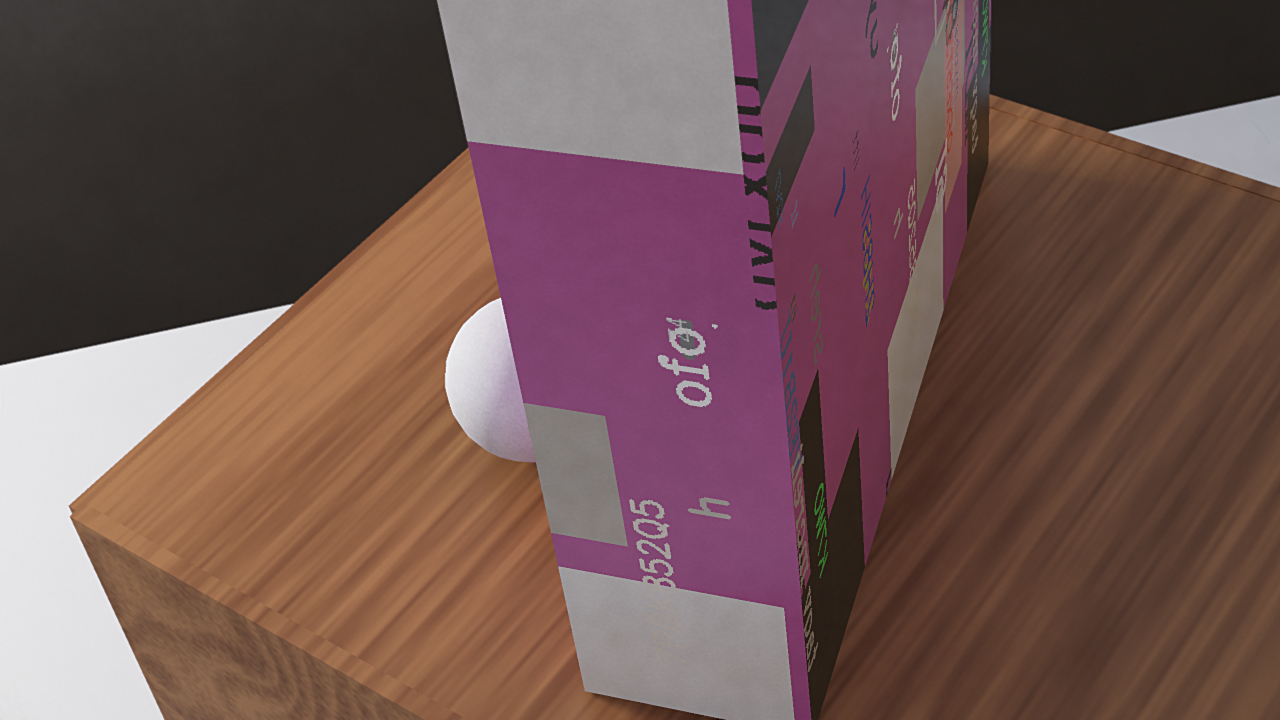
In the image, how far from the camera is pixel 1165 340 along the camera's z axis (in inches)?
20.77

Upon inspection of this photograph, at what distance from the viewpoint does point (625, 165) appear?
34.6 centimetres

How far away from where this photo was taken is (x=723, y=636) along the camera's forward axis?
1.427 ft

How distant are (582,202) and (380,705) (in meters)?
0.171

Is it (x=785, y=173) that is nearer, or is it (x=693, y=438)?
(x=785, y=173)

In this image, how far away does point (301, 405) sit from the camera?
0.545 metres

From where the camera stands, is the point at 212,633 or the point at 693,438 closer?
the point at 693,438

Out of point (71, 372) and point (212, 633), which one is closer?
point (212, 633)

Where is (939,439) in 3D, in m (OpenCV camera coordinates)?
(0.076, 0.020, 0.512)

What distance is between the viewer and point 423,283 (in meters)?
0.575

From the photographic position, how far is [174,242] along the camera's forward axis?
1.241 m

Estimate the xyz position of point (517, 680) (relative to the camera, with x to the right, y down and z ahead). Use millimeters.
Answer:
(-29, 75, 472)

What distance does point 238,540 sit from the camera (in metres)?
0.513

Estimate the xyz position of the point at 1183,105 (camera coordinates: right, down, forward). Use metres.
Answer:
(0.355, -0.166, 1.323)

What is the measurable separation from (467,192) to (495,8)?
0.273 m

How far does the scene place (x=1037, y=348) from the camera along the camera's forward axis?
0.531 metres

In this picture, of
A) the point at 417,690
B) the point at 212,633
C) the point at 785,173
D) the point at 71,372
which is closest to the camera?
the point at 785,173

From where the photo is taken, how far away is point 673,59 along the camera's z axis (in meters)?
0.326

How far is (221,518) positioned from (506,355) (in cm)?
9.0

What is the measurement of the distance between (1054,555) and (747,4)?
0.212 meters

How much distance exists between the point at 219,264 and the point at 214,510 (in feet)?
2.491

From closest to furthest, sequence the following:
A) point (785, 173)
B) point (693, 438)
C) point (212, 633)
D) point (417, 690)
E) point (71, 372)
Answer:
1. point (785, 173)
2. point (693, 438)
3. point (417, 690)
4. point (212, 633)
5. point (71, 372)

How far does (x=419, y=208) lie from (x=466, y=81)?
25.7 centimetres
